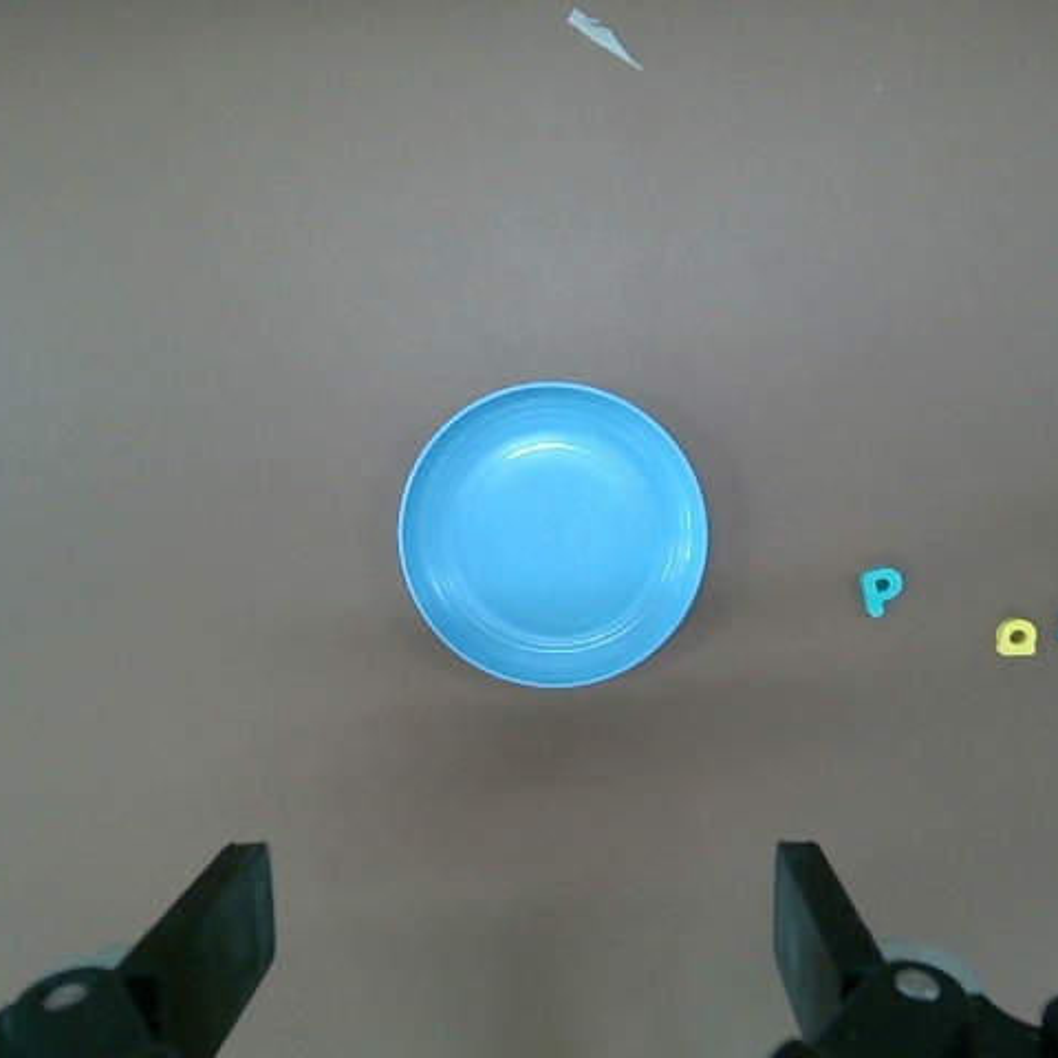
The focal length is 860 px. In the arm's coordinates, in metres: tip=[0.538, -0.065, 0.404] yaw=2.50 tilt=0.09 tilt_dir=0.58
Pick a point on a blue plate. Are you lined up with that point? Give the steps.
Blue plate: pixel (552, 534)
Going straight down, the gripper lands at: (584, 525)
Gap right in the picture ~ -0.021 m
Gap up in the picture ~ -0.006 m
Picture right, in the arm's axes = (cos(yaw), sin(yaw)) = (cos(2.50), sin(2.50)) = (-0.801, 0.598)
Picture up, in the arm's axes = (-sin(yaw), cos(yaw)) = (-0.598, -0.801)
Move = gap right * picture right + gap up * picture up = -0.021 * (-0.801, 0.598) + (-0.006) * (-0.598, -0.801) = (0.020, -0.008) m
New position = tip + move = (0.538, -0.065) + (0.020, -0.008) = (0.558, -0.073) m
Distance to move = sqrt(0.020**2 + (-0.008)**2) = 0.022 m
Lined up (within 0.02 m)? 0.022 >= 0.02, so no
